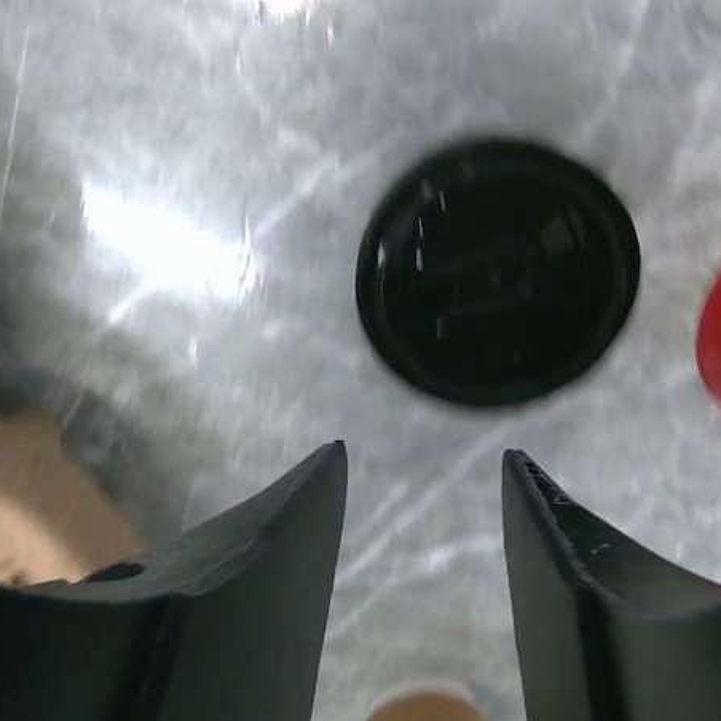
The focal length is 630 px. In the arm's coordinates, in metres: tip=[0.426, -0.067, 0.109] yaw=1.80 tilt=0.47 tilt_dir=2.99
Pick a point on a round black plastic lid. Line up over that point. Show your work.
Round black plastic lid: pixel (501, 262)
Where the gripper would land: (396, 357)
Offset right in the image ~ 0.037 m
Offset up in the image ~ 0.027 m
Image right, in the arm's axes = (cos(yaw), sin(yaw)) = (cos(1.80), sin(1.80)) = (-0.227, 0.974)
Image up, in the arm's axes = (-sin(yaw), cos(yaw)) = (-0.974, -0.227)
Move = offset right * image right + offset up * image up = 0.037 * (-0.227, 0.974) + 0.027 * (-0.974, -0.227) = (-0.035, 0.030) m
Goal = tip + move = (0.426, -0.067) + (-0.035, 0.030) = (0.391, -0.037) m
Distance to move = sqrt((-0.035)**2 + 0.030**2) = 0.046 m
Lined up before the move (within 0.02 m)? 0.046 >= 0.02, so no
